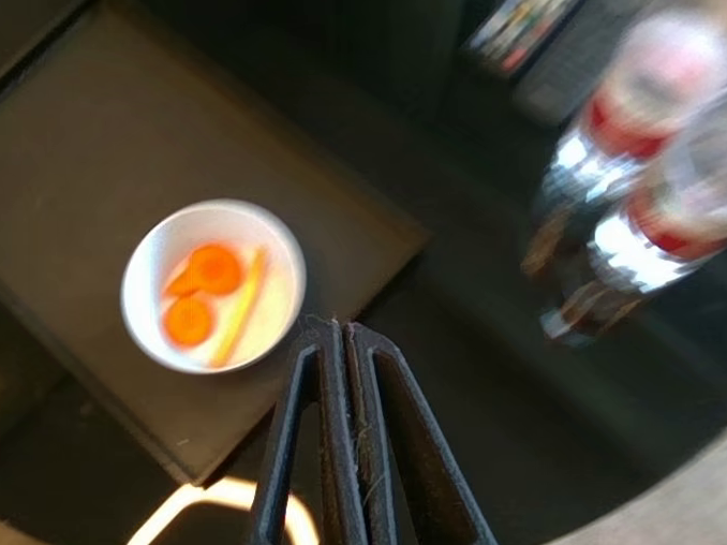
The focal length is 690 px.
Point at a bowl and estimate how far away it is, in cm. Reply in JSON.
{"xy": [231, 223], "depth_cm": 51.1}
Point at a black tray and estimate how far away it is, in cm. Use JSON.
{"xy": [112, 134], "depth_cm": 56.3}
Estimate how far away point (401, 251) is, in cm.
52.5
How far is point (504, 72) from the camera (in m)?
0.55
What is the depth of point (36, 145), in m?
0.56
